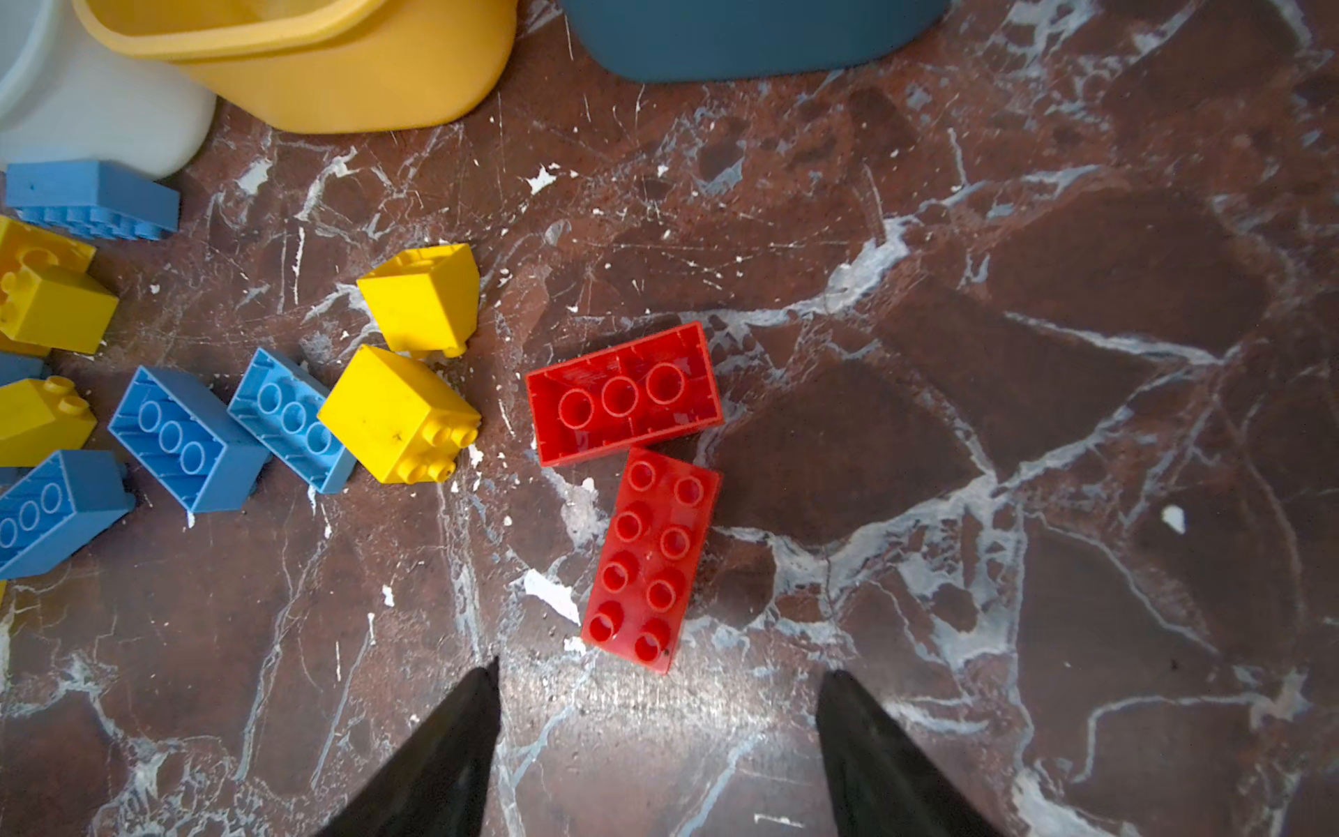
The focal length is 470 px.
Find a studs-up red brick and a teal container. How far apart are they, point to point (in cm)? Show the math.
Studs-up red brick: at (667, 492), depth ≈ 15.6 cm
Teal container: at (648, 39), depth ≈ 15.6 cm
Difference across the image ≈ 14.0 cm
Depth difference = 15.6 - 15.6 = 0.0 cm
Total distance = √(difference across the image² + depth difference²) = √(14.0² + 0.0²) = 14.0 cm
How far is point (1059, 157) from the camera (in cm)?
15.5
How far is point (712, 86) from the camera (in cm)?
18.4
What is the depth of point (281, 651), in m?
0.209
